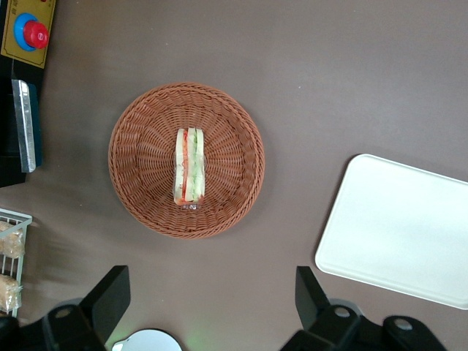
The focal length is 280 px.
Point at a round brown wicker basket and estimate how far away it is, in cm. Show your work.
Pixel: (132, 176)
Edges: (108, 160), (265, 160)
Apparent size = 265 - 108 = 157 px
Physical size ~ 29.2 cm
Depth = focal length * physical size / apparent size = 280 * 29.2 / 157 = 52.1 cm
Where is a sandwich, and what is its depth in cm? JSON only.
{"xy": [189, 165], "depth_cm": 49.4}
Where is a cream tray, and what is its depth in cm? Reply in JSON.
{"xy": [402, 227], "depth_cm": 58.7}
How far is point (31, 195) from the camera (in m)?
0.61
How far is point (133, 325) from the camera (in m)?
0.66
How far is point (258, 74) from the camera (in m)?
0.54
